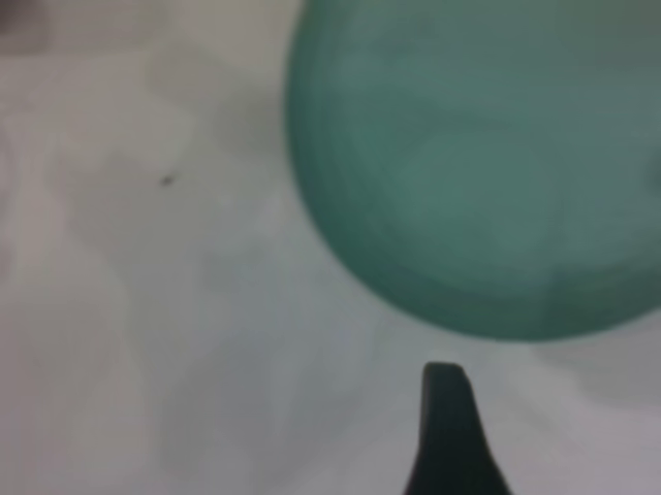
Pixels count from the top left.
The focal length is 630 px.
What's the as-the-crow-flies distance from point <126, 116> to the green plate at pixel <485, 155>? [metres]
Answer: 0.200
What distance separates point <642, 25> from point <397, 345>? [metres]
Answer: 0.167
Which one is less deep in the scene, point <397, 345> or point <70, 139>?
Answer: point <397, 345>
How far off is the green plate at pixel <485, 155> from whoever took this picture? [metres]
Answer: 0.269
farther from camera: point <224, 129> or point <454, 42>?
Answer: point <224, 129>
